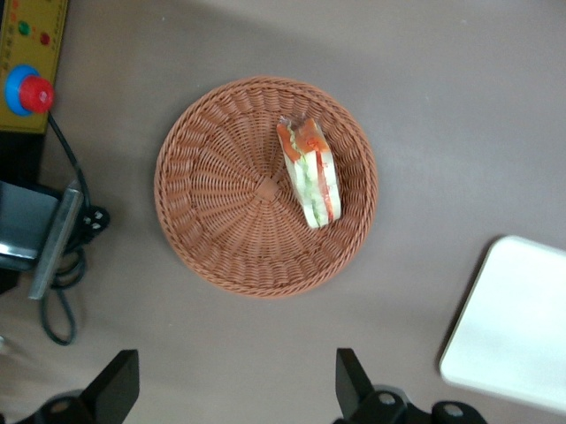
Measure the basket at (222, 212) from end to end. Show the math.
Physical size ~ 29.2 cm
Edge pixels: (154, 187), (377, 187)
Size in pixels = 377 - 154 = 223 px
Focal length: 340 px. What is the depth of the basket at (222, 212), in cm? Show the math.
Depth = focal length * physical size / size in pixels = 340 * 29.2 / 223 = 44.5 cm
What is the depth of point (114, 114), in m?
0.468
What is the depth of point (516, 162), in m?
0.515
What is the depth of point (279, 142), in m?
0.469
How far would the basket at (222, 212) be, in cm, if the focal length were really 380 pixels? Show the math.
Depth = focal length * physical size / size in pixels = 380 * 29.2 / 223 = 49.8 cm
